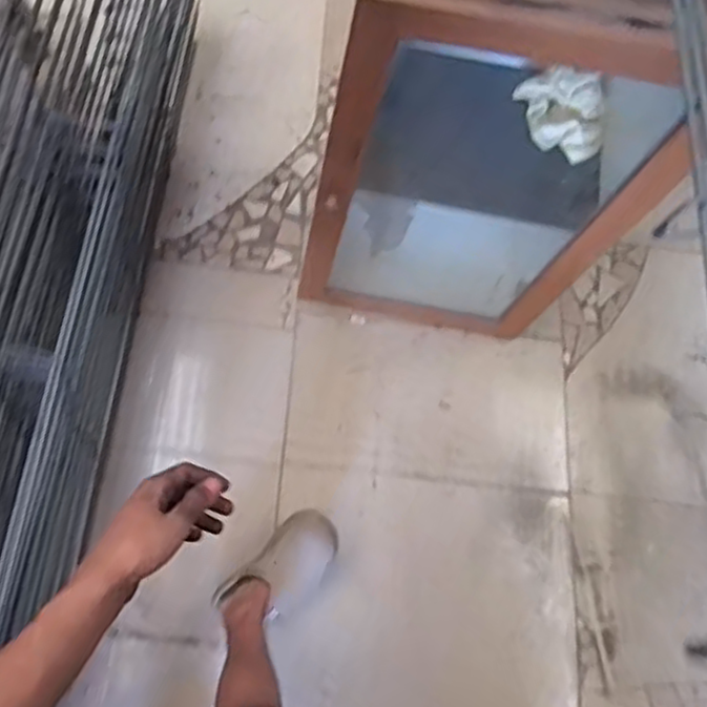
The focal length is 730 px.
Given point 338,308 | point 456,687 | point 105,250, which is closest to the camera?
point 105,250

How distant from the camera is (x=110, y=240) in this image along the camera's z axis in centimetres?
124.8

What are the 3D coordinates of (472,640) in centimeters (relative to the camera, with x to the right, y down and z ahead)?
(22.5, 56.2, 153.2)

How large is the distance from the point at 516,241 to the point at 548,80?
0.37m

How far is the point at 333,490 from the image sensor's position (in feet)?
5.03

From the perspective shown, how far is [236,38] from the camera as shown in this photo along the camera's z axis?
6.289 feet

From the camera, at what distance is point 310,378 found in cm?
160.6

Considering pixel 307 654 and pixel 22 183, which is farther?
pixel 307 654

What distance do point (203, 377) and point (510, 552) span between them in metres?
0.73

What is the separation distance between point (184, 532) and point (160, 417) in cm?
102.5

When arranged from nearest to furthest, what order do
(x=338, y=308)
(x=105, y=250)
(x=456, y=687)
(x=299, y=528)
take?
(x=105, y=250) → (x=299, y=528) → (x=456, y=687) → (x=338, y=308)

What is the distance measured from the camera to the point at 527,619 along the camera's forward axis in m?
1.54

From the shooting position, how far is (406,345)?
65.33 inches

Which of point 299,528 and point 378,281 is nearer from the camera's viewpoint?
point 299,528

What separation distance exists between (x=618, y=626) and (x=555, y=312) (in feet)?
2.15

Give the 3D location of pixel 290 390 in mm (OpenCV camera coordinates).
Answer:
(-142, 77, 1594)

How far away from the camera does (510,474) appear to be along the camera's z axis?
5.235ft

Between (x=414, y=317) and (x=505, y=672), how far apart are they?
2.428ft

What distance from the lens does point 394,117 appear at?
1.56 metres

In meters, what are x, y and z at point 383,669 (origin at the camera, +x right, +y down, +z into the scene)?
(0.051, 0.611, 1.492)

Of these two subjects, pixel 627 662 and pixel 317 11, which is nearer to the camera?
pixel 627 662

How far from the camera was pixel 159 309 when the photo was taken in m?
1.64

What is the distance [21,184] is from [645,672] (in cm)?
145.6
